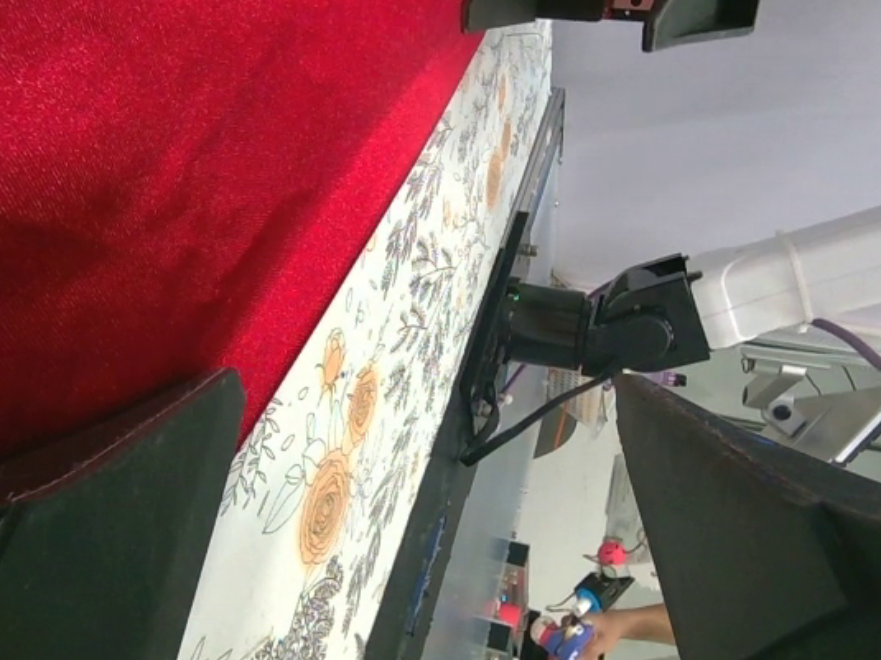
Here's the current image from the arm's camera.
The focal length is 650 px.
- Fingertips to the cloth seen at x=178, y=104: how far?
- approx 7.9 centimetres
